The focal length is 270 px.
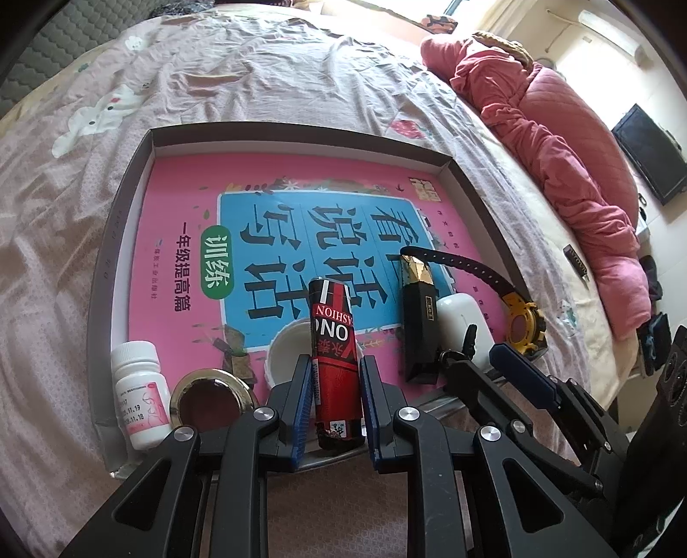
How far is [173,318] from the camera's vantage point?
0.404 feet

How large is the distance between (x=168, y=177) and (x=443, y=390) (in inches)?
9.83

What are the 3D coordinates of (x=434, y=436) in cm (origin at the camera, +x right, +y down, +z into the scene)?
(2.7, 4.5, 6.4)

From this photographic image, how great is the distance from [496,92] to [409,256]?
800 millimetres

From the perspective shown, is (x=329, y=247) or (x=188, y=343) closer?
(x=188, y=343)

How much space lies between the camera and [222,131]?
0.573ft

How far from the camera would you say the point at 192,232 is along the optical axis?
150 millimetres

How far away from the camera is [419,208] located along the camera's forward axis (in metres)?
0.239

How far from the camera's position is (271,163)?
0.658 feet

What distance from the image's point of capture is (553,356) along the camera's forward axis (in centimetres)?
22.6

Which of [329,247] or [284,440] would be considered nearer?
[284,440]

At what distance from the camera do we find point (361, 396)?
108 mm

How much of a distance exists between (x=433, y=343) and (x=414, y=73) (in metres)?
0.730

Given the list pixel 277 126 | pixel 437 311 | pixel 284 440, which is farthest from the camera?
pixel 277 126

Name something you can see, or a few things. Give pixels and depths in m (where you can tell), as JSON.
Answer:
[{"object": "gold-rimmed round tin", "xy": [210, 395], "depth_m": 0.089}, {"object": "pink quilt", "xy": [559, 149]}, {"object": "white pill bottle", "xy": [139, 395], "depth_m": 0.078}, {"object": "white cap", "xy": [288, 352], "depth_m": 0.121}, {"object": "shallow grey tray", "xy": [128, 205], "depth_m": 0.125}]

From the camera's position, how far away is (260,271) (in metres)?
0.155

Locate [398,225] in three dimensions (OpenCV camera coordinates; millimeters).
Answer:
(46, -45, 216)

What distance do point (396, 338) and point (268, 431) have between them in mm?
112
